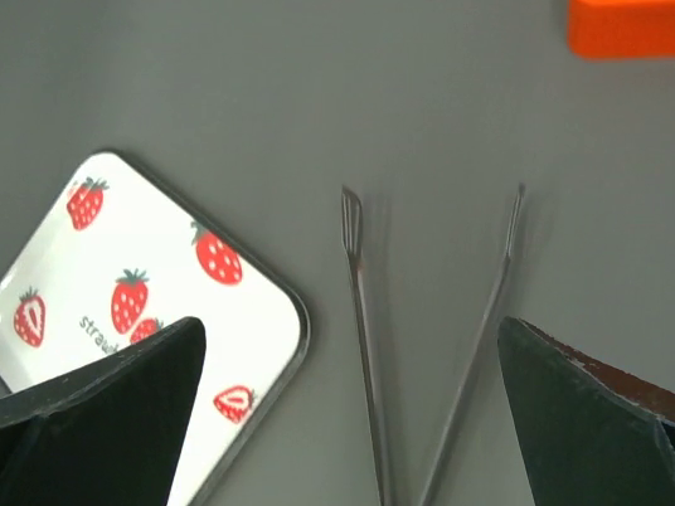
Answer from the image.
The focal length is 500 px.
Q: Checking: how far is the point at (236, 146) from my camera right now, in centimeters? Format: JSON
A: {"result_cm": 49.8}
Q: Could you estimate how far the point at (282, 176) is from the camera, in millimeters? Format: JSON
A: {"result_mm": 466}
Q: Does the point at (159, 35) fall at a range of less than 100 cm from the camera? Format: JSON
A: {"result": true}
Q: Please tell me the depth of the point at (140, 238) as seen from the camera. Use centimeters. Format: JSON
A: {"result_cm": 51.4}
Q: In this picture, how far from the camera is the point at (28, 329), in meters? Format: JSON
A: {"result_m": 0.544}
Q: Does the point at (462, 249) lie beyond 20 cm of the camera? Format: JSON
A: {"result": true}
